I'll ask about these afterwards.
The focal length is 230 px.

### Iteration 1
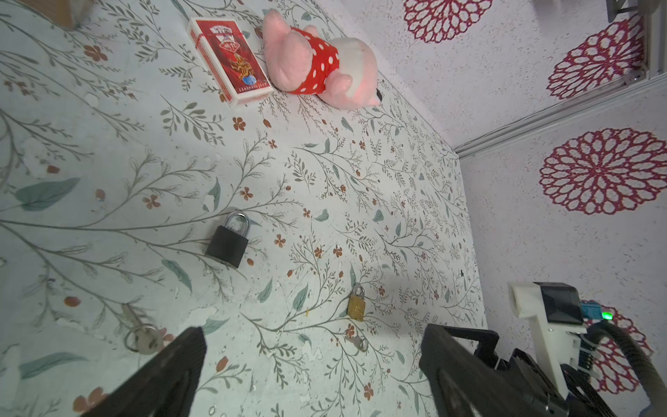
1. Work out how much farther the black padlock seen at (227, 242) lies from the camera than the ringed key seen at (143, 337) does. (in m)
Approx. 0.048 m.
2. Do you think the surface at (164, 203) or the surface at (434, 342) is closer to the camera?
The surface at (434, 342).

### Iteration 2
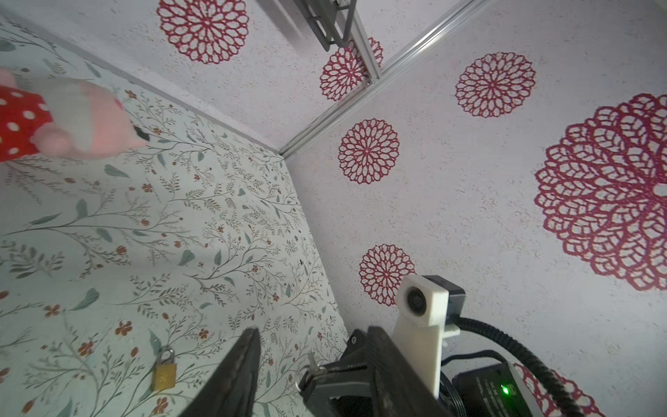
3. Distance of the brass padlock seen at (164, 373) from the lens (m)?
Approx. 0.286 m.
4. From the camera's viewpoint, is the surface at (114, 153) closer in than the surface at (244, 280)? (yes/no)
Yes.
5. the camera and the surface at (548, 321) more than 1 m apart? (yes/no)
No.
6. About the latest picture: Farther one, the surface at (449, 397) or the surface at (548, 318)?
The surface at (548, 318).
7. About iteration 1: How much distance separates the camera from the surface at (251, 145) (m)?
Approx. 0.276 m.
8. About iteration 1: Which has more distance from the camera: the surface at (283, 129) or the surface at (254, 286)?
The surface at (283, 129).
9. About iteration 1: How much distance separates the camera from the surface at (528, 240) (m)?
Approx. 0.626 m.
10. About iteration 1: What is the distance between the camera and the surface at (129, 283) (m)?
Approx. 0.177 m.
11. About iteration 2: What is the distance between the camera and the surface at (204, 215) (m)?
Approx. 0.459 m.
